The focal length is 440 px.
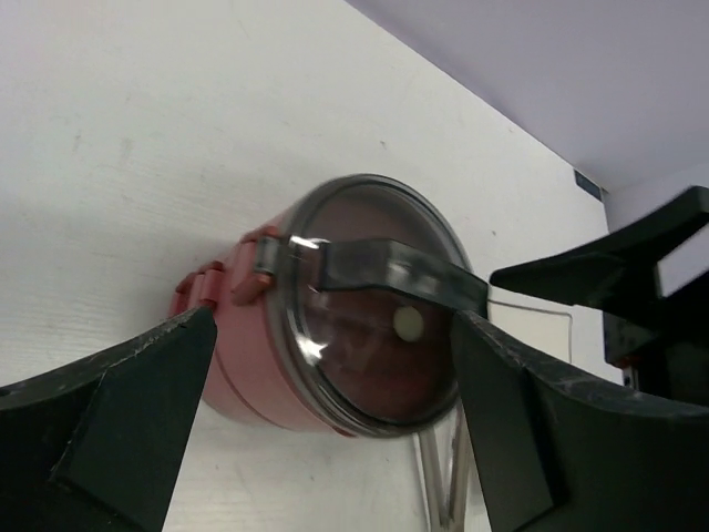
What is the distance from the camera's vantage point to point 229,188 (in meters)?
0.356

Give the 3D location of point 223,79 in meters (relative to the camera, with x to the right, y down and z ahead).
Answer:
(-0.107, -0.166, 0.376)

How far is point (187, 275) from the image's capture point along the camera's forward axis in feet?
1.045

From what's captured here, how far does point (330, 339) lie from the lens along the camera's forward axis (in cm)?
20.4

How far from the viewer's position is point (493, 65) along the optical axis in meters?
0.602

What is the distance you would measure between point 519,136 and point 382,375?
0.598m

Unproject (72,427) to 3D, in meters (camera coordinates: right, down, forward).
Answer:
(-0.048, 0.028, 0.076)

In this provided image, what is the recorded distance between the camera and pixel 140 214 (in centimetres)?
30.7

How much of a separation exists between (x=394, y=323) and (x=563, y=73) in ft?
1.840

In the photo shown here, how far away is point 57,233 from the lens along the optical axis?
0.273m

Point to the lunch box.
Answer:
[355, 310]

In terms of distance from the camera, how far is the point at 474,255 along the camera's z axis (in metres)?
0.545

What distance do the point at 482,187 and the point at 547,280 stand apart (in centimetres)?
34.3

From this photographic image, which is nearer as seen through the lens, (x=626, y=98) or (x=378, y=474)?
(x=378, y=474)

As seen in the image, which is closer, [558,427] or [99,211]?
[558,427]

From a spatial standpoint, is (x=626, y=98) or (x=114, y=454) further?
(x=626, y=98)

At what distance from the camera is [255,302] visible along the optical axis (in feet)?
0.678

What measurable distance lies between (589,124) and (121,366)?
31.71 inches
